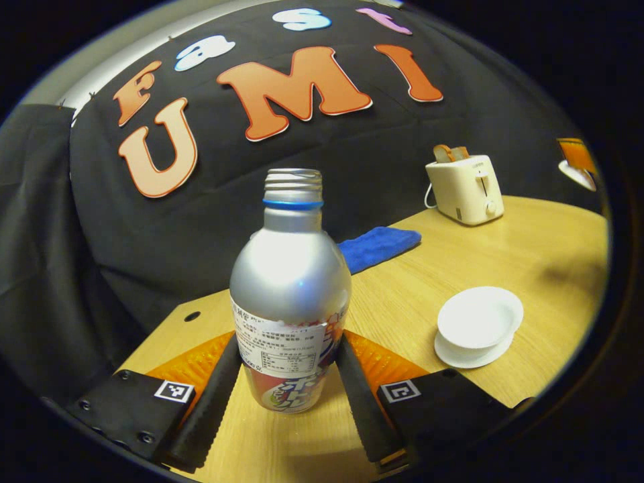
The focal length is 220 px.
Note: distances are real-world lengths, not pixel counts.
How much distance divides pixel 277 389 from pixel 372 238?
0.426 metres

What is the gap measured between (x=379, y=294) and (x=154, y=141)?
2.336ft

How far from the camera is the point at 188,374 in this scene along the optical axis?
2.70 inches

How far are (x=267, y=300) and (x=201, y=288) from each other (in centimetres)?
58.5

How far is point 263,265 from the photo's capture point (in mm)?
84

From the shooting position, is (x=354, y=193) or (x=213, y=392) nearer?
(x=213, y=392)

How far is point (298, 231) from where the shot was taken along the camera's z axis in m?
0.090

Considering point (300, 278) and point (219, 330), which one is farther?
point (219, 330)

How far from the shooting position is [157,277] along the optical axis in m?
0.505

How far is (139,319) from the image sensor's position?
49.5 centimetres

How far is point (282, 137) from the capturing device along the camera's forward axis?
0.458m

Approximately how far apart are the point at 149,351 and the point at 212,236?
14.51 inches

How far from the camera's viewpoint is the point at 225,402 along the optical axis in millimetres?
68

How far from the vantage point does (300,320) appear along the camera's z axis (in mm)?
81

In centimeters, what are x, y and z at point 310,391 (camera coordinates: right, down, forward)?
(-0.2, 11.1, 10.8)

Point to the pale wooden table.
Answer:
(525, 235)

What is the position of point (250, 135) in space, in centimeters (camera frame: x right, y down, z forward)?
(-16.1, -29.5, 43.9)

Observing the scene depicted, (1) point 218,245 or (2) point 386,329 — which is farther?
(1) point 218,245
